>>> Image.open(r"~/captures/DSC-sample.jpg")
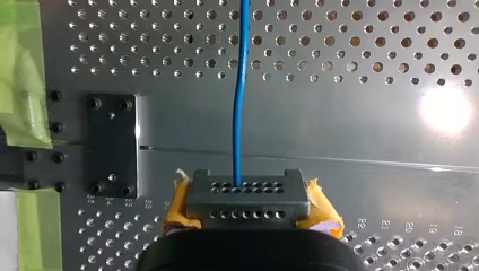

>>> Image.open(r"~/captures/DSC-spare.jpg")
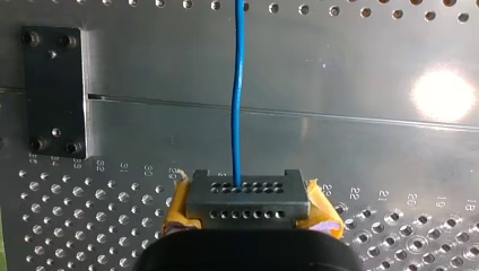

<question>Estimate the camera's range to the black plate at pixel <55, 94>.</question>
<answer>263 millimeters</answer>
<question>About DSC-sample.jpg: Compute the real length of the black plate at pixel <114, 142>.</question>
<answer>98 millimeters</answer>
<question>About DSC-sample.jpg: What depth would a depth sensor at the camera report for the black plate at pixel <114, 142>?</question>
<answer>322 millimeters</answer>
